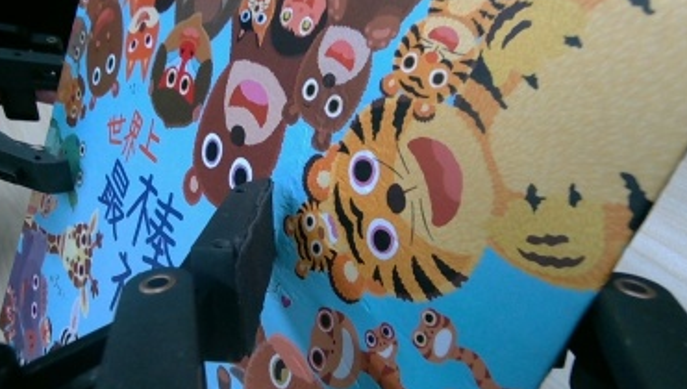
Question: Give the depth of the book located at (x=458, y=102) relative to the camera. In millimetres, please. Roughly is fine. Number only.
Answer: 71

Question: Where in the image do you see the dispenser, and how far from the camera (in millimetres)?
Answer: Not visible

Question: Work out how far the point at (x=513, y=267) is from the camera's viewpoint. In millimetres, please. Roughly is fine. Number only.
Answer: 67

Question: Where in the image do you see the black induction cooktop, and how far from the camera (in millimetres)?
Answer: Not in frame

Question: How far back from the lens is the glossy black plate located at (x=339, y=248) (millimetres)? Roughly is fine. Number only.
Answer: Glossy black plate not found

